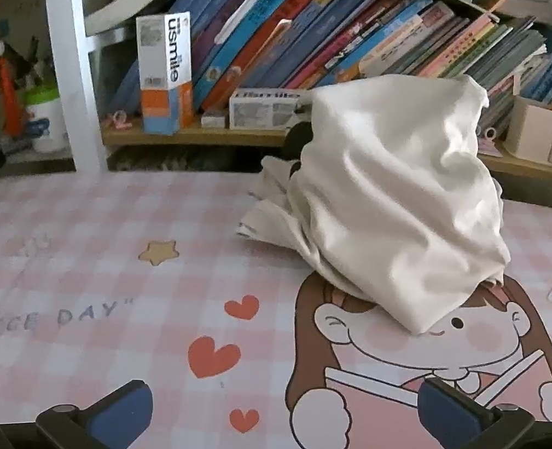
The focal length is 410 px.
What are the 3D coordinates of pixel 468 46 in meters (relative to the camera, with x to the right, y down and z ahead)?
(0.234, -0.231, 0.437)

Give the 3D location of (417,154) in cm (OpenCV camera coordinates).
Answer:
(10.8, -5.7, 30.2)

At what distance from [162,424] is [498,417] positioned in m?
0.177

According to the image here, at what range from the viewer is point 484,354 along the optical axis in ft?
0.779

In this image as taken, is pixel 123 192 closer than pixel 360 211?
No

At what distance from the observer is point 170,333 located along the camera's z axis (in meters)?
0.256

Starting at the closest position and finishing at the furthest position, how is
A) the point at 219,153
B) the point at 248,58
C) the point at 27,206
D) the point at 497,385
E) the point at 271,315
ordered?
the point at 497,385, the point at 271,315, the point at 27,206, the point at 248,58, the point at 219,153

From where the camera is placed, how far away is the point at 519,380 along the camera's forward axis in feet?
0.710

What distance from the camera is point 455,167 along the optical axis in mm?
293

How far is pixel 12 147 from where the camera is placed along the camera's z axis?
0.552 m

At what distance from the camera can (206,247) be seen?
33.7cm

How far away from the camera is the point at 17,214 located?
0.400 meters

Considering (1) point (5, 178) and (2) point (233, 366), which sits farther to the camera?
(1) point (5, 178)

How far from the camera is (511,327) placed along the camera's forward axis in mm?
257

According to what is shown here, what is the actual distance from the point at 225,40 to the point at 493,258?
386 millimetres

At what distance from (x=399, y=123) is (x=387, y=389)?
0.211 meters

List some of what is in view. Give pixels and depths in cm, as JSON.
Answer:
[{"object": "bookshelf", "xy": [340, 38], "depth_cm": 45.0}, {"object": "crumpled white garment", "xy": [400, 202], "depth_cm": 28.4}, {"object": "pink checked desk mat", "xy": [67, 290], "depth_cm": 29.1}]

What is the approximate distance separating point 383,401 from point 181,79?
15.77 inches
